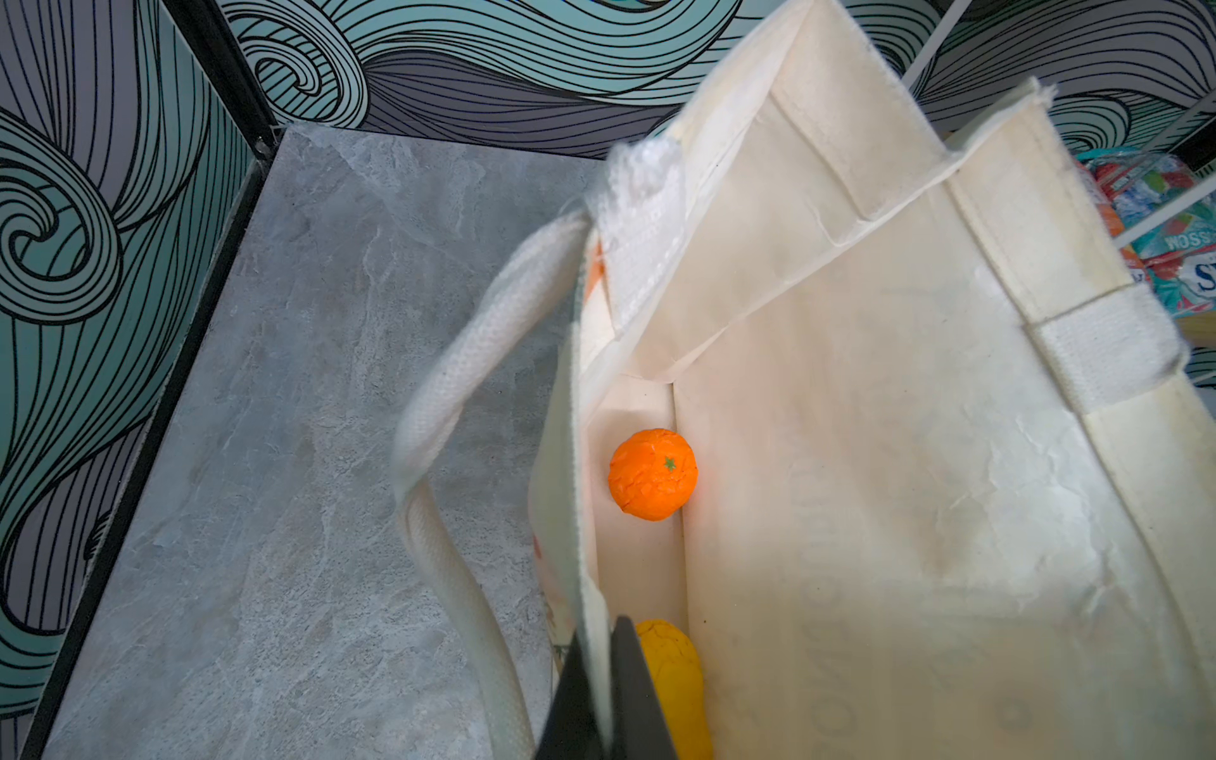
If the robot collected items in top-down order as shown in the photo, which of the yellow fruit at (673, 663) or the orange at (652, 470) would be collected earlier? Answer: The orange
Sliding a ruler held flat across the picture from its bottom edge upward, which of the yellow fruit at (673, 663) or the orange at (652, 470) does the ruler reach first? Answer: The yellow fruit
